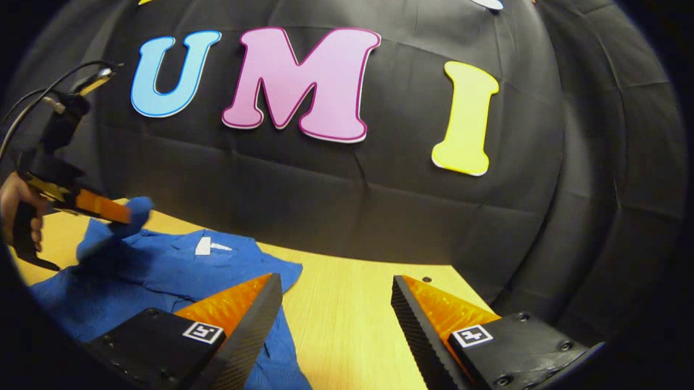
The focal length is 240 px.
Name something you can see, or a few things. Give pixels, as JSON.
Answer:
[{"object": "cable", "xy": [14, 123]}, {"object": "sleeve", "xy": [110, 237]}]

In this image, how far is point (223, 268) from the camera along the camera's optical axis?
37.5cm

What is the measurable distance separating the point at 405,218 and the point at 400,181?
0.104 metres

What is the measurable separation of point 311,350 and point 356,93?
515 mm

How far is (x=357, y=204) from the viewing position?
1.718 ft

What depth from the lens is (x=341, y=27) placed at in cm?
40.2

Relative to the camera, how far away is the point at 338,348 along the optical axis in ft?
0.834

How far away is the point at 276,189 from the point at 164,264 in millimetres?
311

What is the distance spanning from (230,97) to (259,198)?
28.1 cm

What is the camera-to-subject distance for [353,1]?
1.265 ft

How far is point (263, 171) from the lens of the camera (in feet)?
1.642

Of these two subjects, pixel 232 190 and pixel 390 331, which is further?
pixel 232 190

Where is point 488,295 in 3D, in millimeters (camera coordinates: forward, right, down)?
(602, 465, 386)

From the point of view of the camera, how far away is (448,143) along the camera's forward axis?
47.1cm

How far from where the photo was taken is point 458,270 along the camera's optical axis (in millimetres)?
584

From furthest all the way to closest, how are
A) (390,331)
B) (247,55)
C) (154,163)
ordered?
(154,163) > (247,55) > (390,331)

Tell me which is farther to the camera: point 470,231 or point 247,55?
point 470,231

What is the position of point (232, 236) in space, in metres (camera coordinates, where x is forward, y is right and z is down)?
(0.502, -0.269, 0.118)
